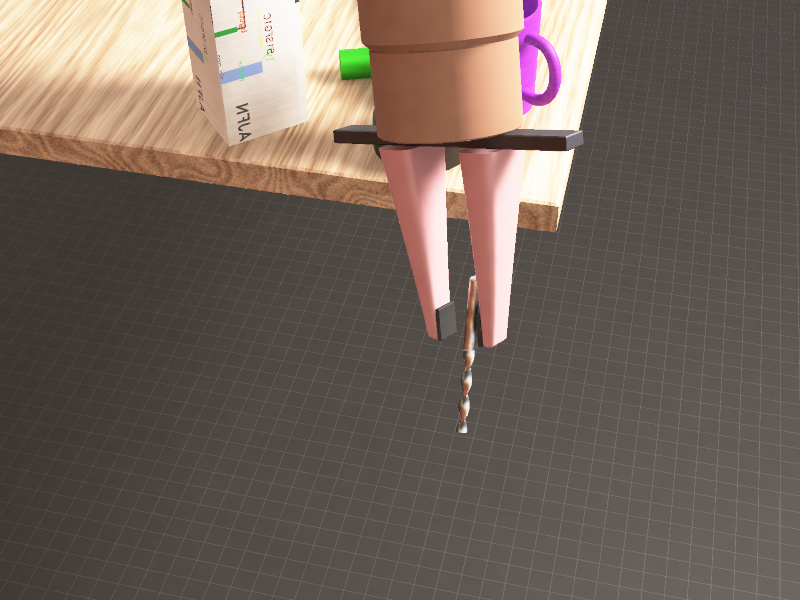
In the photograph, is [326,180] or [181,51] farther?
[181,51]

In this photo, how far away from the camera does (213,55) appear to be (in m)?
0.91

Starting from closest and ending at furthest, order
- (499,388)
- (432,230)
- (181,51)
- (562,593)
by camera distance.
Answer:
(432,230) < (181,51) < (562,593) < (499,388)

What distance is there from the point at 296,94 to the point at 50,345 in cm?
105.7

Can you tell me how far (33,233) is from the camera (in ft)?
6.84

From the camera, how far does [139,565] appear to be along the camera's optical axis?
1570 millimetres

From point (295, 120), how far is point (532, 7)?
0.22 m

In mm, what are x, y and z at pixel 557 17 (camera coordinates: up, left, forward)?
(270, -151, 1114)

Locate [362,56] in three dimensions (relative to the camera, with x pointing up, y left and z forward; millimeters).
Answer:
(213, 33, 1019)

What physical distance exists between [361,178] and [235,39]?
0.478 ft

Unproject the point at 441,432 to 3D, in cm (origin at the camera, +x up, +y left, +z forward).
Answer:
(-19.8, -6.2, 173.6)

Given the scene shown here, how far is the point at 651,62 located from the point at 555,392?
3.258ft

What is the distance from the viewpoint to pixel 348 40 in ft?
3.56

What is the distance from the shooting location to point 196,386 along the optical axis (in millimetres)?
1808

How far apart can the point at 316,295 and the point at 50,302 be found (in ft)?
1.46

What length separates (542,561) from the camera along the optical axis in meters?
1.57

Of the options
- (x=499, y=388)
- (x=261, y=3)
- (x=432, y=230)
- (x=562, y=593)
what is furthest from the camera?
(x=499, y=388)

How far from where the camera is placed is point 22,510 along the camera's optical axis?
163.8cm

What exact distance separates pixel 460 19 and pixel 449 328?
0.14 m

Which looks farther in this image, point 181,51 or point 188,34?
point 181,51

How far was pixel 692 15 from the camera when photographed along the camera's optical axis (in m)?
2.63

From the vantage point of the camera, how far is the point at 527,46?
94.7cm

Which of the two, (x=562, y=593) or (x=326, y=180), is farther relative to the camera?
(x=562, y=593)
